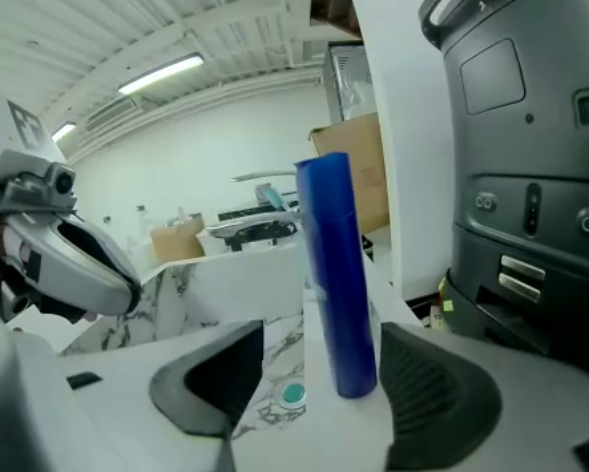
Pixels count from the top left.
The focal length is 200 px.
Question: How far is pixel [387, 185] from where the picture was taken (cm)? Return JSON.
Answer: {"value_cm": 67.3}

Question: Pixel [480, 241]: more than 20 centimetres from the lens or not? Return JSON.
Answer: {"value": true}

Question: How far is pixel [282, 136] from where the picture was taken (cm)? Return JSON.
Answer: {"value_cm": 306.7}

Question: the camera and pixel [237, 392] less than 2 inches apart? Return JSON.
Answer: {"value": false}

